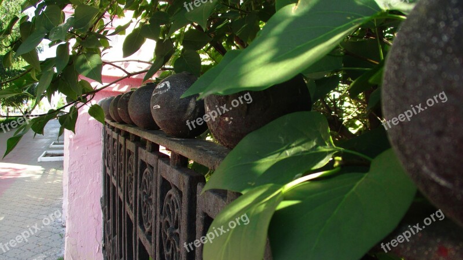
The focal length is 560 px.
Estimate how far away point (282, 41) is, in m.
0.579
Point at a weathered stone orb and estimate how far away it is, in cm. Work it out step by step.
Location: (254, 109)
Opposite edges: (208, 125), (307, 90)
Span in pixels = sqrt((307 - 208)^2 + (125 - 90)^2) = 105 px
Actual span: about 15.8 cm
Depth = focal length * actual span / span in pixels = 560 * 15.8 / 105 = 84.3 cm
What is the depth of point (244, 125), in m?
0.836
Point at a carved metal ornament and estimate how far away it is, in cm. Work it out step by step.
Location: (147, 200)
Opposite edges: (147, 166), (147, 234)
Span in pixels = 234 - 166 = 68 px
Actual span: about 17.5 cm
Depth = focal length * actual span / span in pixels = 560 * 17.5 / 68 = 144.1 cm
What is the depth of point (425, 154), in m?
0.510
